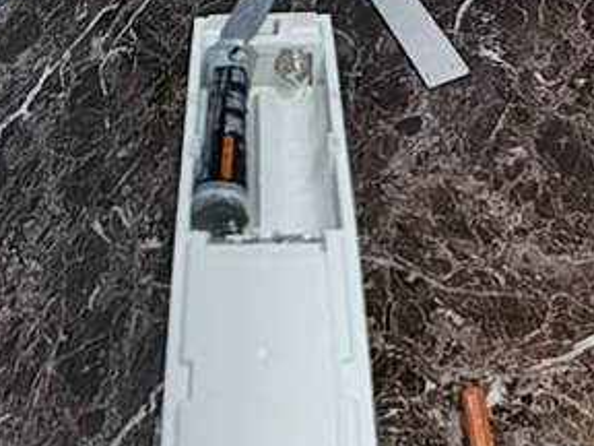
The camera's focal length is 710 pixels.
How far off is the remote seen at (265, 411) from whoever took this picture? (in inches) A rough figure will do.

4

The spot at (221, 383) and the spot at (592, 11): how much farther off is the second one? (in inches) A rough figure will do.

13

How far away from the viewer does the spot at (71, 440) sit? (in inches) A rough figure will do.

14

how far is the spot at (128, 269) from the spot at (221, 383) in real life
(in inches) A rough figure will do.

13

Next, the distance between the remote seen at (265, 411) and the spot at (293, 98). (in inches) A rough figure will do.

3

